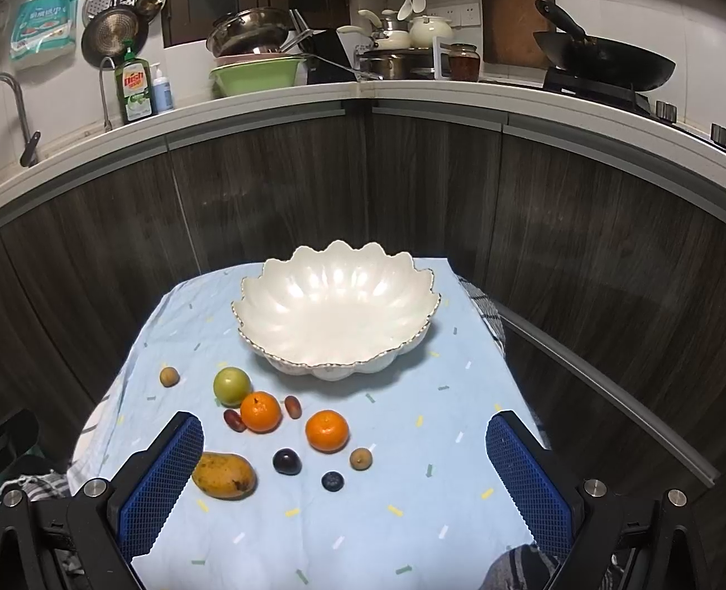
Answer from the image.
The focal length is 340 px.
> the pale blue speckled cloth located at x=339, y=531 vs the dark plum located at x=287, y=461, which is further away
dark plum
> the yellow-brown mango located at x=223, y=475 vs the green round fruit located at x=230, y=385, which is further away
green round fruit
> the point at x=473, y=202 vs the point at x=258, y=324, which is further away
point at x=473, y=202
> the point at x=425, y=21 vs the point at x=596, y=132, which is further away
point at x=425, y=21
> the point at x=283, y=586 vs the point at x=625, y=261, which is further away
point at x=625, y=261
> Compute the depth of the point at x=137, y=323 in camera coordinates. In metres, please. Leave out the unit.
0.640
